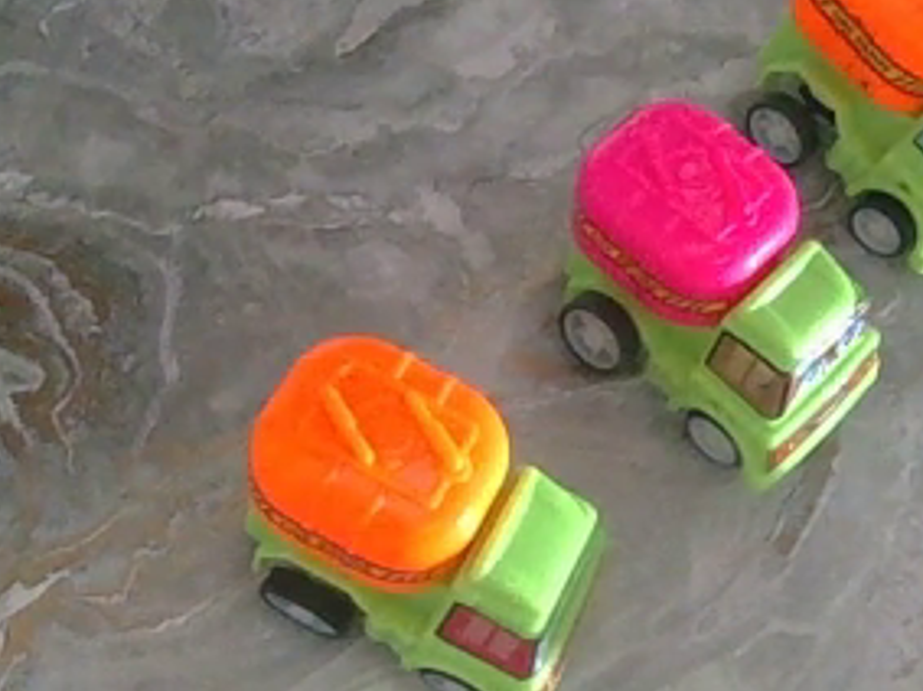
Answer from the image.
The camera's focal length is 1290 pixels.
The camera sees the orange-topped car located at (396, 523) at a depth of 14.8 centimetres.
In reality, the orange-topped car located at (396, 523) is 4.6 centimetres wide.
